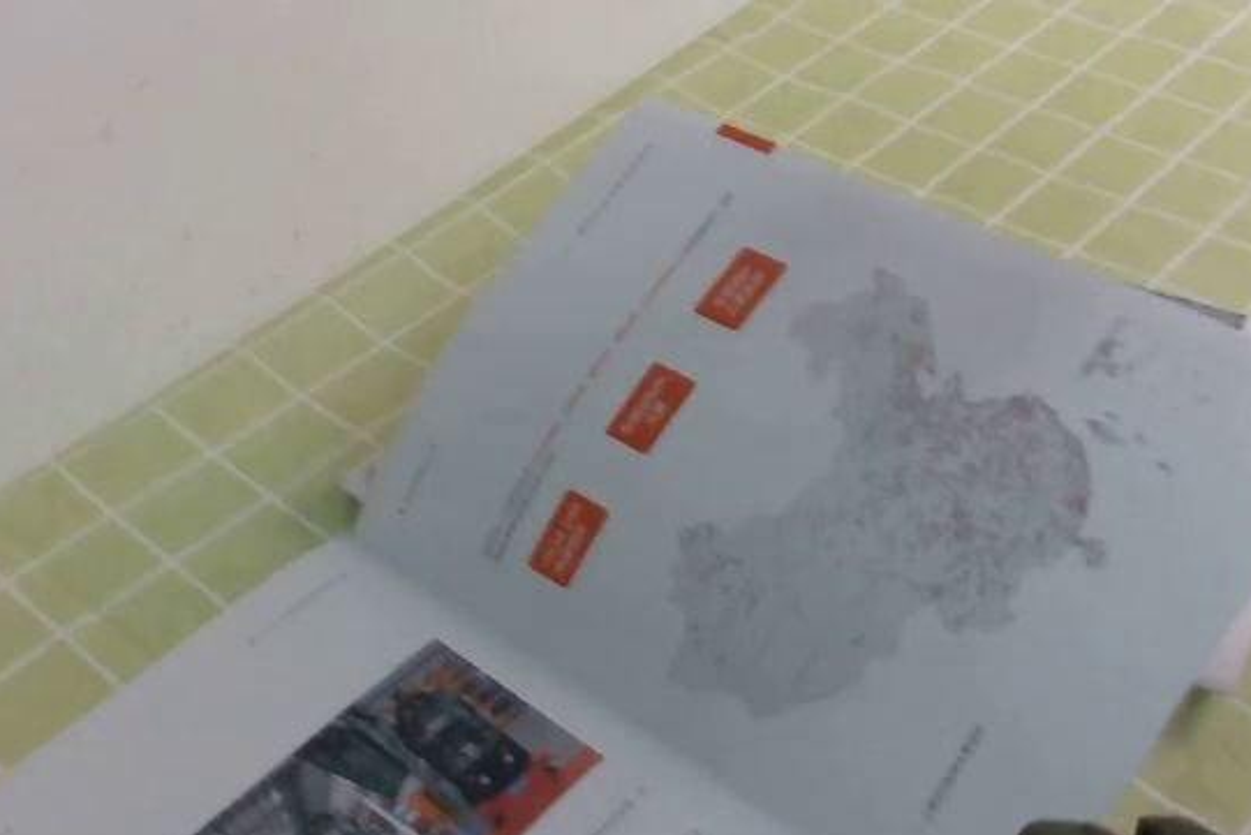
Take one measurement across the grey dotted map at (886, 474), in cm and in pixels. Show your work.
Actual size: about 13.1 cm
Edge pixels: (674, 581), (1040, 398)
Size in the image = sqrt((1040 - 674)^2 + (581 - 398)^2) = 409 px
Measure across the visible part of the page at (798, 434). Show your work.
Actual size: about 28.3 cm
Edge pixels: (522, 253), (1185, 689)
Size in the image = sqrt((1185 - 522)^2 + (689 - 253)^2) = 794 px
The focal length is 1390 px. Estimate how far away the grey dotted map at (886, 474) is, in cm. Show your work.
Distance = focal length * actual size / size in the image = 1390 * 13.1 / 409 = 44.5 cm
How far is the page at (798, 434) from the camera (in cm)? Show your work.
Distance = focal length * actual size / size in the image = 1390 * 28.3 / 794 = 49.5 cm
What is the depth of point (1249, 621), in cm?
47.1
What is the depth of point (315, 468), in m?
0.58
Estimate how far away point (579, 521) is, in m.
0.50
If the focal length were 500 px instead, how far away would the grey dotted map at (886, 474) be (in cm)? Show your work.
Distance = focal length * actual size / size in the image = 500 * 13.1 / 409 = 16.0 cm
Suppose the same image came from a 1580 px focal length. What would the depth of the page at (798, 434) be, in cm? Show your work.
Distance = focal length * actual size / size in the image = 1580 * 28.3 / 794 = 56.3 cm
